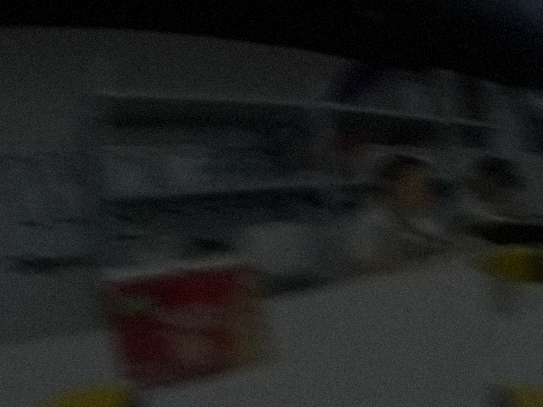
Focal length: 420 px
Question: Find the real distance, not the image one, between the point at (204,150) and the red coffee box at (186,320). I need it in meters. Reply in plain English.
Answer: The distance is about 2.55 meters.

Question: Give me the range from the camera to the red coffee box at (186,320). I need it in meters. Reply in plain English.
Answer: The red coffee box at (186,320) sits about 0.61 meters away.

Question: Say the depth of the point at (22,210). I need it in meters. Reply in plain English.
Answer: 2.36 meters.

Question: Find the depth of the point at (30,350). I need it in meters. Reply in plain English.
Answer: 0.89 meters from the camera.

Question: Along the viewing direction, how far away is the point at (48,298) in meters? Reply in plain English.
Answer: The depth is 2.38 meters.

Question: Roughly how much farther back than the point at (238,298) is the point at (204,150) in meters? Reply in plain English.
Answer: I'd say 2.41 meters.

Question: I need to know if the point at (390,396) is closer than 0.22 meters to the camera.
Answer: No

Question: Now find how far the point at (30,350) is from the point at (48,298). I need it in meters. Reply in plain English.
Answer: Around 1.72 meters.

